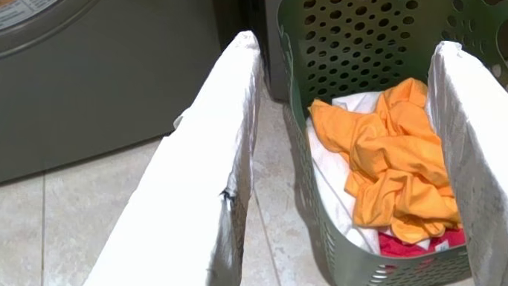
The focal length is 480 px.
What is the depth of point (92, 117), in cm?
72.8
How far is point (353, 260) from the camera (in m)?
0.513
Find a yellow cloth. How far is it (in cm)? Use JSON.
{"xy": [386, 141], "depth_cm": 63.4}
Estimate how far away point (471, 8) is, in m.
0.650
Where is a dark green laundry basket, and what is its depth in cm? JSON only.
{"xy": [366, 21], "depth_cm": 72.3}
